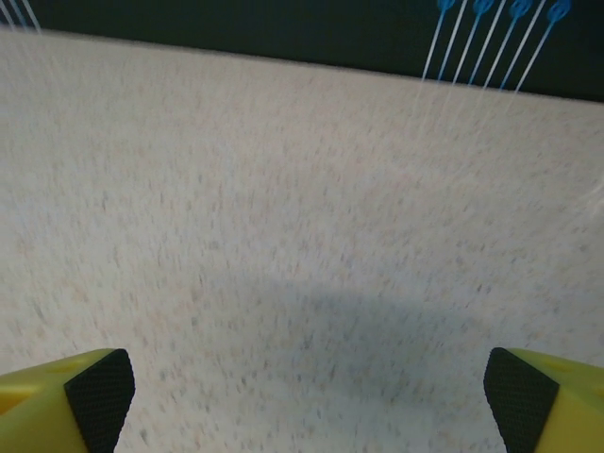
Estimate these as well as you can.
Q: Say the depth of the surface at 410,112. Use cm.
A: 39 cm
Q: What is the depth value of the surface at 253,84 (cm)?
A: 42 cm
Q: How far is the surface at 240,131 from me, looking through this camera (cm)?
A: 37 cm
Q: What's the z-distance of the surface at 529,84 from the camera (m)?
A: 0.43 m
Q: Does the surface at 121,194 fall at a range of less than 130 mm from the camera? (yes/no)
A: no
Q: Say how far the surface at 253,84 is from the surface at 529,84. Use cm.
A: 32 cm
